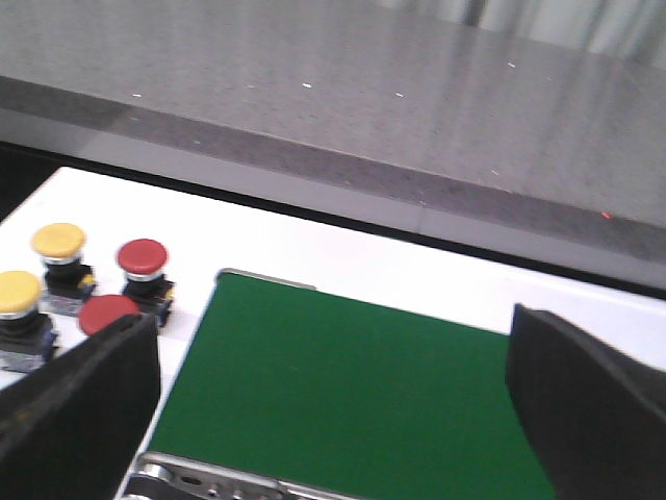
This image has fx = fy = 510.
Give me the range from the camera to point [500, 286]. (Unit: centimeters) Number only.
56.2
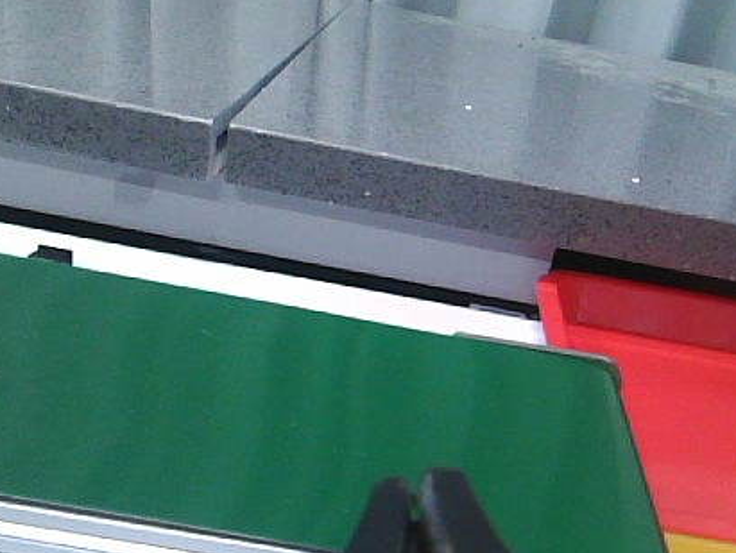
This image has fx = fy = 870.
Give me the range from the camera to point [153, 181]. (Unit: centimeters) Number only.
56.6
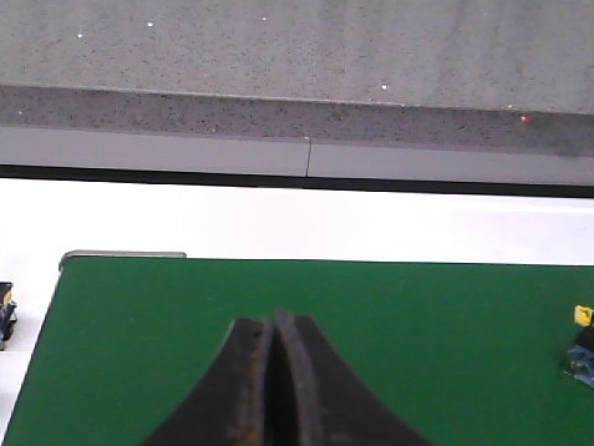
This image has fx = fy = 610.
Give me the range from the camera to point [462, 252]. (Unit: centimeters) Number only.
54.1
